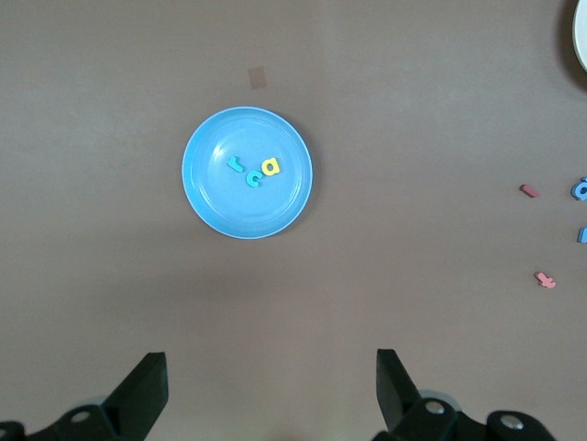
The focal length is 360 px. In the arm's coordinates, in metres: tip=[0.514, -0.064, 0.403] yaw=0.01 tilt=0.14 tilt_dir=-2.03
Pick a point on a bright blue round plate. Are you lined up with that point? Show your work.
Bright blue round plate: at (248, 163)
Going straight down, the gripper lands at: (305, 209)
Offset right in the picture ≈ -0.087 m
Offset up in the picture ≈ 0.075 m
Picture right, in the arm's axes = (cos(yaw), sin(yaw)) = (cos(0.01), sin(0.01)) = (1.000, 0.010)
Picture up, in the arm's axes = (-sin(yaw), cos(yaw)) = (-0.010, 1.000)
Move = offset right * picture right + offset up * picture up = -0.087 * (1.000, 0.010) + 0.075 * (-0.010, 1.000) = (-0.088, 0.074) m
New position = tip + move = (0.514, -0.064) + (-0.088, 0.074) = (0.426, 0.010) m
Length of the move = sqrt((-0.088)^2 + 0.074^2) = 0.115 m
Lined up (within 0.02 m)? 0.115 >= 0.02, so no
